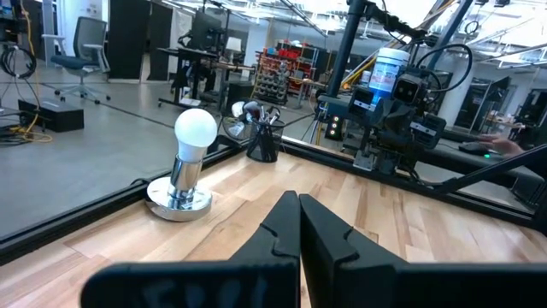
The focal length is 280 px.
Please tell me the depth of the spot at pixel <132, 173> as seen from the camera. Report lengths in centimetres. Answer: ~184.2 centimetres
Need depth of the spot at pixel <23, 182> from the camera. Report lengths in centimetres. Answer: ~155.2 centimetres
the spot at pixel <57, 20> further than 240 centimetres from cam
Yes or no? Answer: yes
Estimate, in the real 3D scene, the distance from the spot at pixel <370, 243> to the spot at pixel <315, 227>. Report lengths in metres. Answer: ~0.015 metres
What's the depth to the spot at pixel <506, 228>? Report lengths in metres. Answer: ~0.459 metres
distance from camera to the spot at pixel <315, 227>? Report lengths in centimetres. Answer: ~7.6 centimetres
